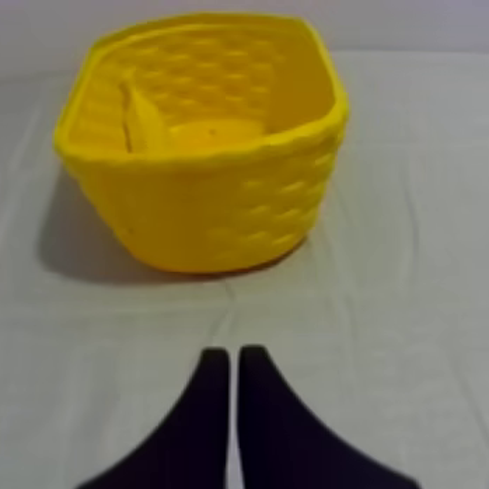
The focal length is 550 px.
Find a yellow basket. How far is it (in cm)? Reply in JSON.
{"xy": [217, 196], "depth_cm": 33.0}
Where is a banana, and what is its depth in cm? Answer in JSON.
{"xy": [145, 118], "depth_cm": 49.9}
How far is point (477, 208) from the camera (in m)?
0.427
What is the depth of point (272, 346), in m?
0.349
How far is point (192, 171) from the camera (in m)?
0.312
